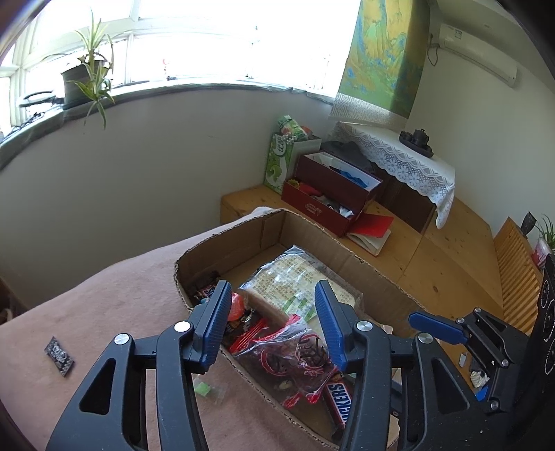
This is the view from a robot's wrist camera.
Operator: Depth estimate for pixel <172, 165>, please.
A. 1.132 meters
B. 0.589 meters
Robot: B
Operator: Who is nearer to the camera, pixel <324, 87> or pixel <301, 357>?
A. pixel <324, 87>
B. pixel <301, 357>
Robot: B
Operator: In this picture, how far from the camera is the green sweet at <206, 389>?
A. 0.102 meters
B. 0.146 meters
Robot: B
